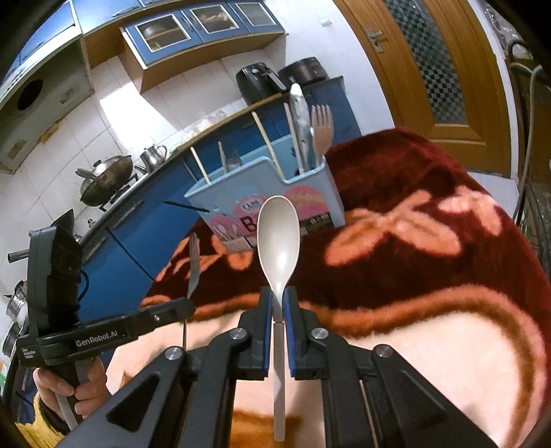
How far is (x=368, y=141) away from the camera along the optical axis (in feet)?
1.32

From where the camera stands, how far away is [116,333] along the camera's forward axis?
96mm

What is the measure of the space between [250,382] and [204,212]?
0.22 m

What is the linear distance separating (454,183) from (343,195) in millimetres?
167

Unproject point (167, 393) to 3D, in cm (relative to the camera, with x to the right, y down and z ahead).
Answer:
(-3.2, 4.6, 4.4)

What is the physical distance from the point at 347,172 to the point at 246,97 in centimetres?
114.6

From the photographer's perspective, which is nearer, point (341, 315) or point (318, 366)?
point (318, 366)

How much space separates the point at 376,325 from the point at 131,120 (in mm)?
1417

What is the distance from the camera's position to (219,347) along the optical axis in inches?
2.70

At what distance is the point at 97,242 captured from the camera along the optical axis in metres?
0.55

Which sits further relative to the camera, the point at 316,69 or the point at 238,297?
the point at 316,69

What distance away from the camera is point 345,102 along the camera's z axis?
1.21 m

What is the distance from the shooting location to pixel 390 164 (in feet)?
0.94

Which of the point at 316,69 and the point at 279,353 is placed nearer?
the point at 279,353

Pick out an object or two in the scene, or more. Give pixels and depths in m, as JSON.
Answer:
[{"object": "spoon", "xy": [278, 238], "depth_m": 0.132}]

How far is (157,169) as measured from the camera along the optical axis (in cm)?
63.4

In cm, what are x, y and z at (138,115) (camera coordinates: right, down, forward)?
(-82.1, -73.5, 90.0)

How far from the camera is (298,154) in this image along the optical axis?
250 mm
